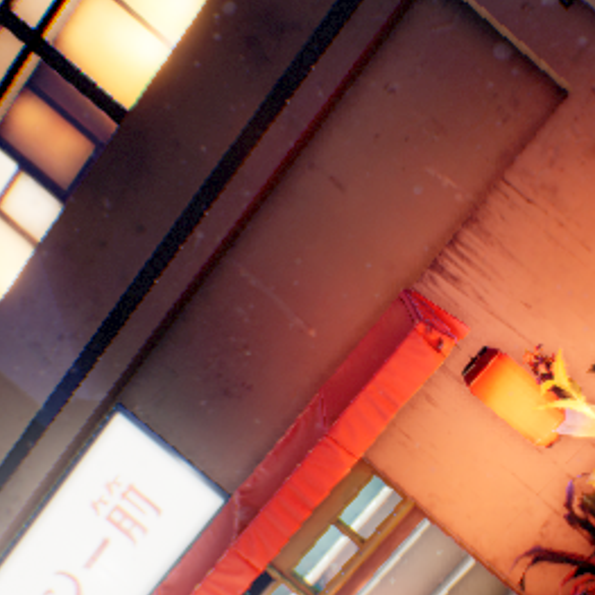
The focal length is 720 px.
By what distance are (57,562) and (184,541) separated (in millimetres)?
1458

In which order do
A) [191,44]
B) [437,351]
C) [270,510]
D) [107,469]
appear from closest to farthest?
[437,351] → [270,510] → [191,44] → [107,469]

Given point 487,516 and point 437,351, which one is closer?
point 437,351

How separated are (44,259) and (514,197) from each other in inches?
178

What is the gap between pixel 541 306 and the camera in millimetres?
6285

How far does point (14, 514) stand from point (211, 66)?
16.0 ft

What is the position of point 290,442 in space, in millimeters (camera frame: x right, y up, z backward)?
(-20, -1371, -6795)

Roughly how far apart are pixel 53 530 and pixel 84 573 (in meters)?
0.56

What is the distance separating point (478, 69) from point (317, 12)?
1.48m

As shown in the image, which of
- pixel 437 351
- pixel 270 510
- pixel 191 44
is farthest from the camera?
pixel 191 44

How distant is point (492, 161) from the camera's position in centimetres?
667

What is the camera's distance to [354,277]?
7.12m

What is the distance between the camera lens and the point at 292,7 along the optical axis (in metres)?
6.92

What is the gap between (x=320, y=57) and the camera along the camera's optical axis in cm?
687

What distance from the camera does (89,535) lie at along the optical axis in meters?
8.06

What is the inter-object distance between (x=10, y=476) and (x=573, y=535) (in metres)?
5.70

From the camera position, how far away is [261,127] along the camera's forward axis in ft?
23.1

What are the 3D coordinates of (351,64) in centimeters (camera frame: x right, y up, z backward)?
(56, 201, -677)

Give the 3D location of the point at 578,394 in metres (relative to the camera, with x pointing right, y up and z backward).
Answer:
(2.20, -0.76, -5.31)

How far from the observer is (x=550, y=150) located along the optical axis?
6.23 metres

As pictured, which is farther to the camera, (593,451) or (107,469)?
(107,469)

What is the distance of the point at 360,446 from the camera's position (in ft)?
19.2

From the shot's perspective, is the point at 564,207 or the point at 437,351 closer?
the point at 437,351
